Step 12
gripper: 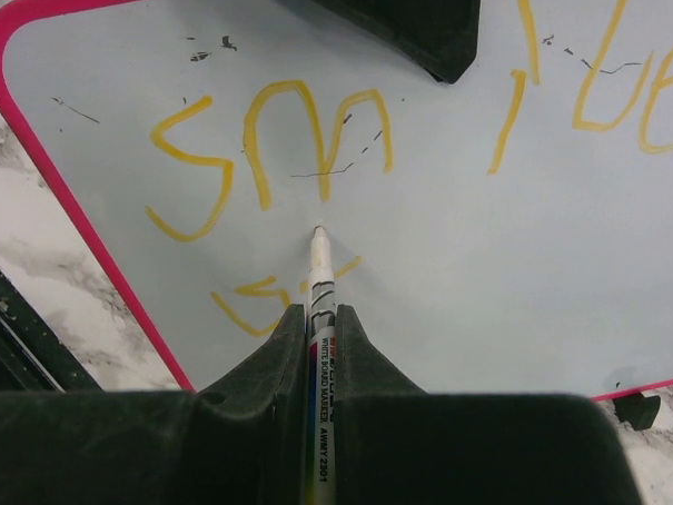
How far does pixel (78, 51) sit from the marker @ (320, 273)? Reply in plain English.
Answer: The actual distance between the marker @ (320, 273) and pixel (78, 51) is close to 0.103 m.
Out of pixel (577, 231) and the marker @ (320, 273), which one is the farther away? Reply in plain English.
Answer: From the camera's viewpoint, the farther of pixel (577, 231) and the marker @ (320, 273) is pixel (577, 231).
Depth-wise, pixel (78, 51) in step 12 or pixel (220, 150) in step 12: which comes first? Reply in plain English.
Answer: Comparing pixel (78, 51) in step 12 with pixel (220, 150) in step 12, the nearer to the camera is pixel (78, 51) in step 12.
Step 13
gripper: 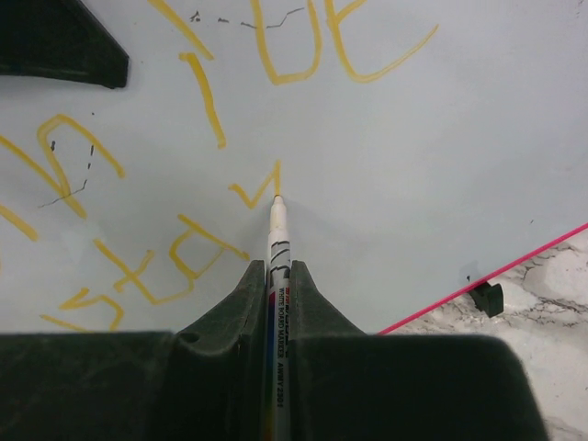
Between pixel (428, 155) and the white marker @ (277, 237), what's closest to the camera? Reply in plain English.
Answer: Checking pixel (428, 155) against the white marker @ (277, 237), the one with less depth is the white marker @ (277, 237).
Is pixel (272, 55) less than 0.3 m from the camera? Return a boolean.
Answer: True
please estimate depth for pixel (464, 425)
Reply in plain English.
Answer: The distance between the lens and pixel (464, 425) is 0.030 m.
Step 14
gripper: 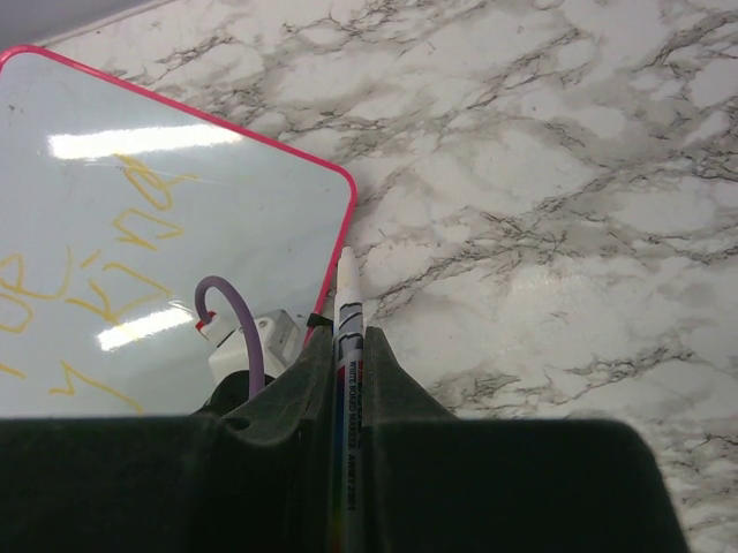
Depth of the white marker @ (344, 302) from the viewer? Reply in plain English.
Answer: From where the picture was taken, the white marker @ (344, 302) is about 0.156 m away.
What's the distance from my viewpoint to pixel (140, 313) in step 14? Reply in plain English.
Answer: Relative to the camera, pixel (140, 313) in step 14 sits at a depth of 0.377 m.
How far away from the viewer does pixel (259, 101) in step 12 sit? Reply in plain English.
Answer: Looking through the camera, pixel (259, 101) in step 12 is about 0.151 m away.
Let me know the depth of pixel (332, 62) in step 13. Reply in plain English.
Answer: Pixel (332, 62) in step 13 has a depth from the camera of 0.148 m.
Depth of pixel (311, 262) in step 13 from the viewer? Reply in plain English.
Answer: Pixel (311, 262) in step 13 lies at roughly 0.220 m from the camera.
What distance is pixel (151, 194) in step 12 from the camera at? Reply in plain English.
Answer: In camera coordinates, pixel (151, 194) in step 12 has a depth of 0.166 m.
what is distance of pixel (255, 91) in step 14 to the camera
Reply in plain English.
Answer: The distance between the lens and pixel (255, 91) in step 14 is 0.499 m.
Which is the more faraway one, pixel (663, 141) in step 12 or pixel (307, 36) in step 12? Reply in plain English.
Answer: Comparing pixel (307, 36) in step 12 and pixel (663, 141) in step 12, the more distant object is pixel (663, 141) in step 12.
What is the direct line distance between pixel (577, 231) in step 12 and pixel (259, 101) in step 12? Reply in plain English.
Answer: Straight-line distance, pixel (577, 231) in step 12 to pixel (259, 101) in step 12: 0.162 m.
